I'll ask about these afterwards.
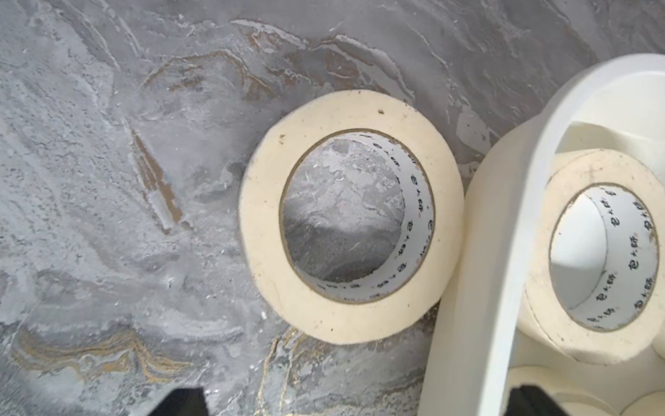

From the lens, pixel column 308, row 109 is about 20.0 centimetres away.
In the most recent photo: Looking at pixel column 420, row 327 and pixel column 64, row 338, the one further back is pixel column 420, row 327.
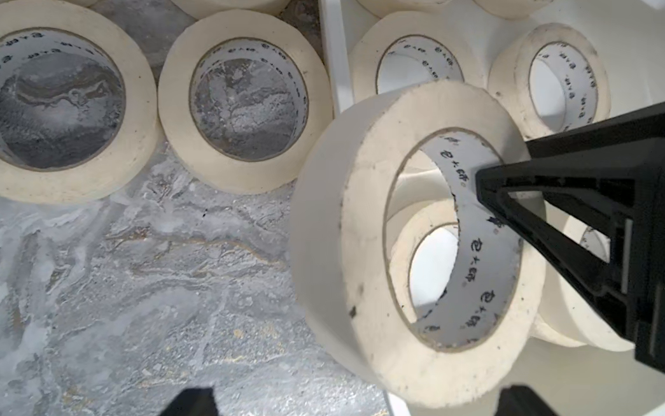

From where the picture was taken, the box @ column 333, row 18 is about 24.6 centimetres away.
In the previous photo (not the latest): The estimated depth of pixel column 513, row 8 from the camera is 26.2 centimetres.
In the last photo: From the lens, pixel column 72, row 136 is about 29.0 centimetres away.
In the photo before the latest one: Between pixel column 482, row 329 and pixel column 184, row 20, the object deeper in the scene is pixel column 184, row 20.
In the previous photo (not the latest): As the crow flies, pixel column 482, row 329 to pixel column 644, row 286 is 14.9 centimetres.
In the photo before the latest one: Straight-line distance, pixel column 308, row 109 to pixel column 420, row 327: 13.9 centimetres.
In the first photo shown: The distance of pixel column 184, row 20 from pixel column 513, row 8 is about 20.1 centimetres.
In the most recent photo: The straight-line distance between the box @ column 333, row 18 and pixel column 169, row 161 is 14.8 centimetres.
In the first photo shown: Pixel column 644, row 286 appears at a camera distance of 25.3 centimetres.
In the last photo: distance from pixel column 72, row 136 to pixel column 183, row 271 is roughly 11.1 centimetres
